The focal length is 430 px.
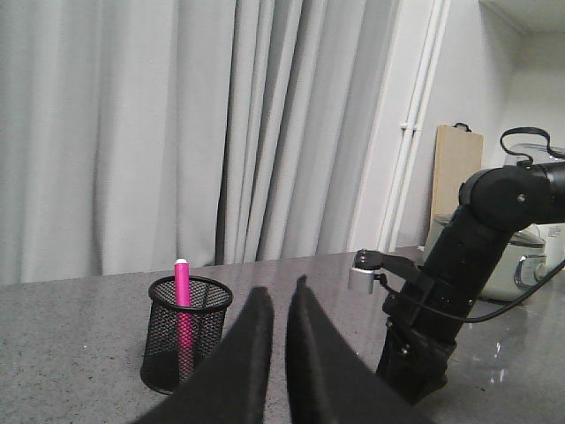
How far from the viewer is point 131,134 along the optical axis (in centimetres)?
67.8

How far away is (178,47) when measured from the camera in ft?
2.310

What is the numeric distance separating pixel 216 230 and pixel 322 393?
2.729 ft

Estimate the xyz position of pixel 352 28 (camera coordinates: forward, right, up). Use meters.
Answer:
(0.927, 0.147, 0.351)

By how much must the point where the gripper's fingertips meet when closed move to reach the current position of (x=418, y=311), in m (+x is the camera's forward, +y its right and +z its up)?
(0.286, 0.125, -0.075)

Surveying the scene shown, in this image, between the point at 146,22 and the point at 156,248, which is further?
the point at 156,248

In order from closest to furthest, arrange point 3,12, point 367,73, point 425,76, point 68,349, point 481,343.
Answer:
1. point 68,349
2. point 3,12
3. point 481,343
4. point 367,73
5. point 425,76

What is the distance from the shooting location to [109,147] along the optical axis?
67.6 cm

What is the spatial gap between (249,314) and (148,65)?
64.3 cm

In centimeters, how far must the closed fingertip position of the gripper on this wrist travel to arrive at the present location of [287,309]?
60.2

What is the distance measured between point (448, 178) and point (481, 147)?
0.243 meters

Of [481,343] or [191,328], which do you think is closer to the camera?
[191,328]

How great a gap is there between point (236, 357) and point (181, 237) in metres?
0.771

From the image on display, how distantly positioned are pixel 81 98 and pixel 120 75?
6.7cm

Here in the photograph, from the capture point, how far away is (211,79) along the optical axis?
30.47 inches

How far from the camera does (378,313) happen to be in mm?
757

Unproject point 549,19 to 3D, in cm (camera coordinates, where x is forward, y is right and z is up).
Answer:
(130.3, 79.1, 51.8)

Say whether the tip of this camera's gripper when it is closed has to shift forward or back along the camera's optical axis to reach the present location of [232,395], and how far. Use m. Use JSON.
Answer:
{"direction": "back", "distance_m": 0.050}

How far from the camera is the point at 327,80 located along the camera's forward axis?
942mm

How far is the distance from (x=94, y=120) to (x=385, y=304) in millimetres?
496

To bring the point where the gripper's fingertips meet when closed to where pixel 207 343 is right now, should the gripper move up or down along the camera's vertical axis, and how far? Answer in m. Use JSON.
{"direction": "down", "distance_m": 0.121}

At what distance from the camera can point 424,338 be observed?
0.391 metres

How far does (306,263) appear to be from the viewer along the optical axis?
96.0 centimetres

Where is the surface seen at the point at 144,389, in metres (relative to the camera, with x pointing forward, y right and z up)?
(0.444, -0.140, -0.198)

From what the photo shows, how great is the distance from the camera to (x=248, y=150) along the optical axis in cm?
84.7

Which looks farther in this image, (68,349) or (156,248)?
(156,248)

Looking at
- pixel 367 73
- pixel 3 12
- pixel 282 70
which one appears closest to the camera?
pixel 3 12
